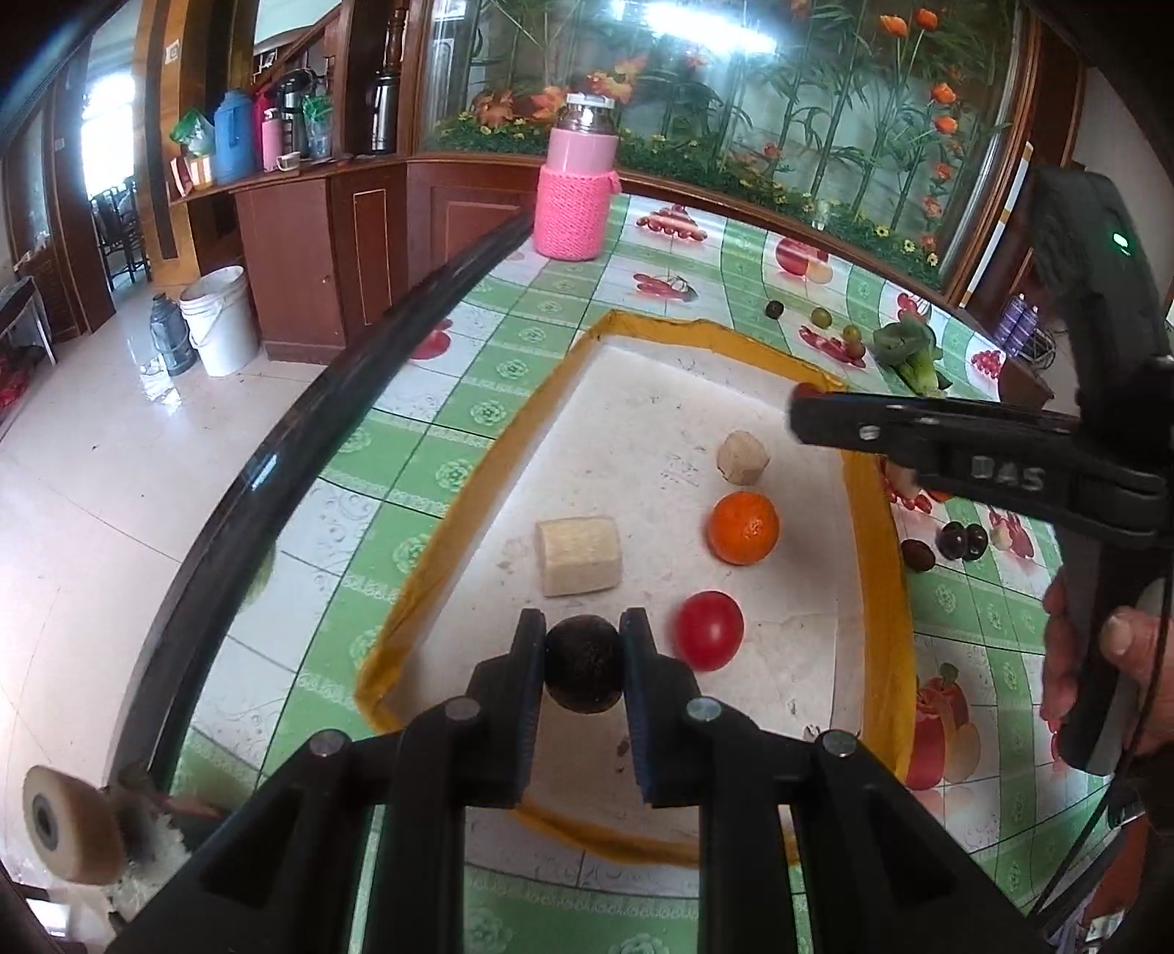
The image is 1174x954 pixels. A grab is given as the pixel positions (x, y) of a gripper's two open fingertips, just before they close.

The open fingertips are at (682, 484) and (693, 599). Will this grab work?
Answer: No

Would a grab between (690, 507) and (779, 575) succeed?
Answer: Yes

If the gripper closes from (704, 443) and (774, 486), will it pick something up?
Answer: Yes

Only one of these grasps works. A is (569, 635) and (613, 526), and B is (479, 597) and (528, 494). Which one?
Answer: A

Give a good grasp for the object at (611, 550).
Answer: [[497, 619], [640, 531]]

